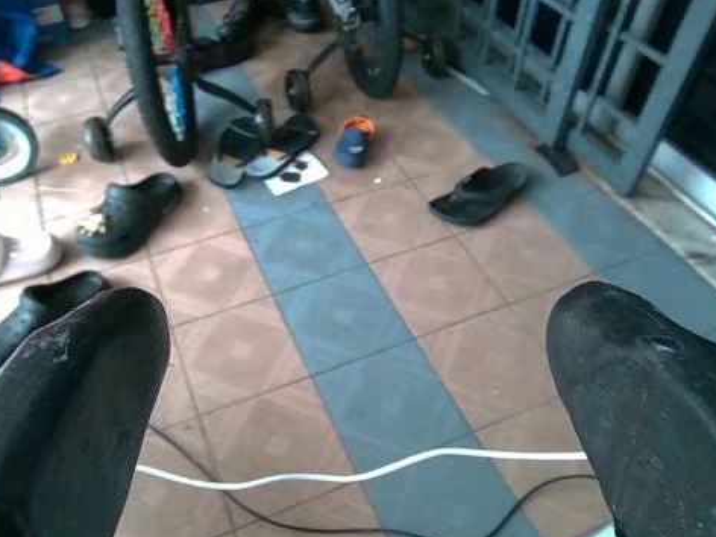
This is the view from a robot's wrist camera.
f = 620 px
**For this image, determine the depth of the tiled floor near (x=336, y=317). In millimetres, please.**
Roughly 1038 mm.

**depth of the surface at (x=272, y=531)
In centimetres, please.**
Somewhere near 81.6 cm.

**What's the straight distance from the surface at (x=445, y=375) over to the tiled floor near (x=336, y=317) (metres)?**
About 0.205 m.

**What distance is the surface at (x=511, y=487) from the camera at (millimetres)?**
Roughly 860 mm.

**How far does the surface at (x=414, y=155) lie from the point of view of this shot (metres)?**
Close to 1.308 m.

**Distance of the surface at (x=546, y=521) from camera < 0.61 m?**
no

